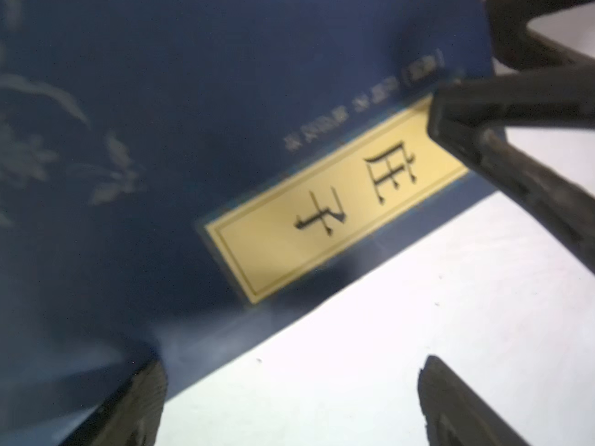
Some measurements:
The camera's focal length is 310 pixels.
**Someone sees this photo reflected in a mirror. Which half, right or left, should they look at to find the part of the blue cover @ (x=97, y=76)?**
Right.

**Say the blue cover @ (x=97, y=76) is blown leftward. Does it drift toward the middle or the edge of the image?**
The edge.

